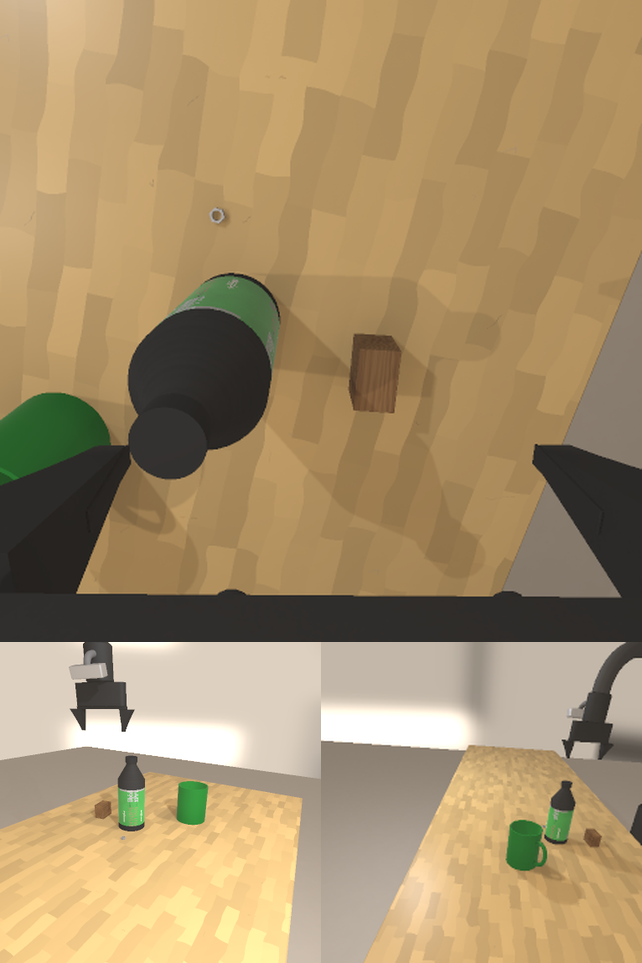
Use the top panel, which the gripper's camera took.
To line the gripper up with the nut @ (212, 216), it needs to move 6cm left.
The distance from the fingertips to the block @ (373, 373) is 22cm.
Straight-line range from the fingertips to the bottle @ (202, 374): 10cm.
